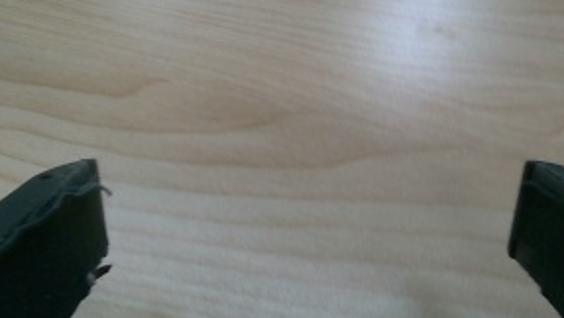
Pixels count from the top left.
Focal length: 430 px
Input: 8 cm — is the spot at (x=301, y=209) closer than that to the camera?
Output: No
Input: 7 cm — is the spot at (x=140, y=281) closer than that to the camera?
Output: No
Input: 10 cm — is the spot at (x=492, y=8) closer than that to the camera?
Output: No
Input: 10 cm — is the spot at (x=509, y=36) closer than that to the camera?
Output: No
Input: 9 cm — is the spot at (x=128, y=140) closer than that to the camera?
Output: No
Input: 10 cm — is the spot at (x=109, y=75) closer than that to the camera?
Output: No
